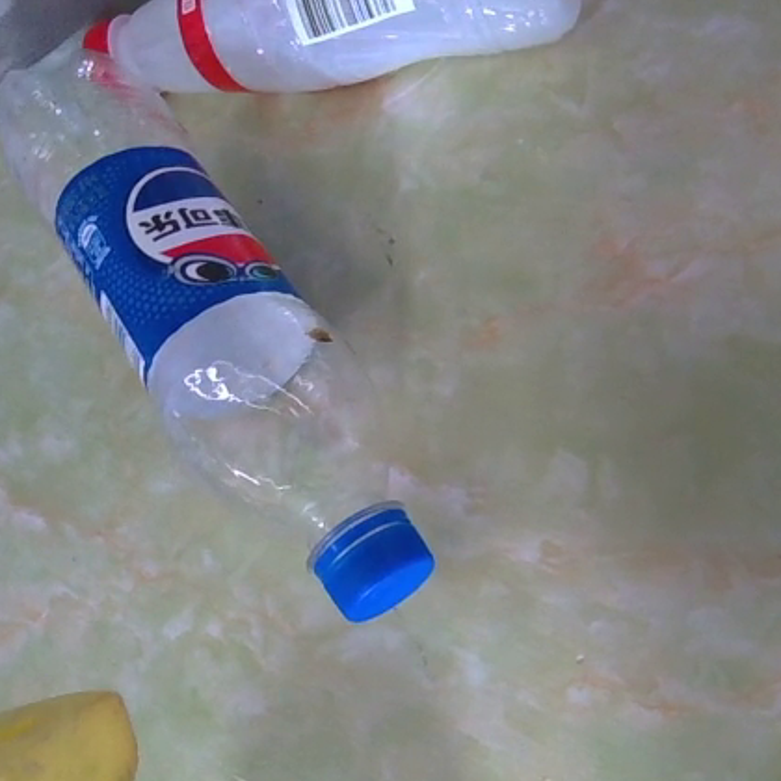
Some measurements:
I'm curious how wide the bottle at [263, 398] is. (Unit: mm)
Approx. 53 millimeters
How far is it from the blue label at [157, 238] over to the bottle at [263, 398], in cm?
Approx. 6.6 centimeters
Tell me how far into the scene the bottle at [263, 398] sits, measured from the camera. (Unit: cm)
Approx. 20.6 centimeters
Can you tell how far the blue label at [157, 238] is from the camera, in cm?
Approx. 22.3 centimeters
